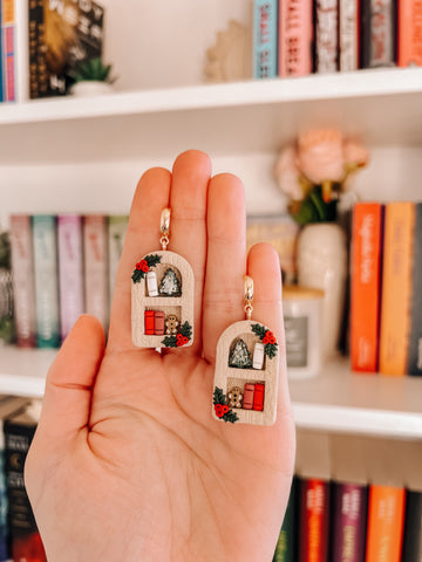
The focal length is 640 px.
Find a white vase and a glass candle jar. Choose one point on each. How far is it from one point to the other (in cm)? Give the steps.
White vase: pixel (325, 275), depth ≈ 82.9 cm
Glass candle jar: pixel (303, 330), depth ≈ 77.5 cm
Offset across the image ≈ 7.7 cm
Depth offset = 82.9 - 77.5 = 5.4 cm
Total distance = √(offset across the image² + depth offset²) = √(7.7² + 5.4²) = 9.4 cm
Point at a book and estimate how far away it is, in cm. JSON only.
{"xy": [366, 286], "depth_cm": 77.5}
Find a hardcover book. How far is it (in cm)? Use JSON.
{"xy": [396, 287], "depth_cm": 76.0}
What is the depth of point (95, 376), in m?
0.653
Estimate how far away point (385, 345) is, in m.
0.772
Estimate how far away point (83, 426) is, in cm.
63.8
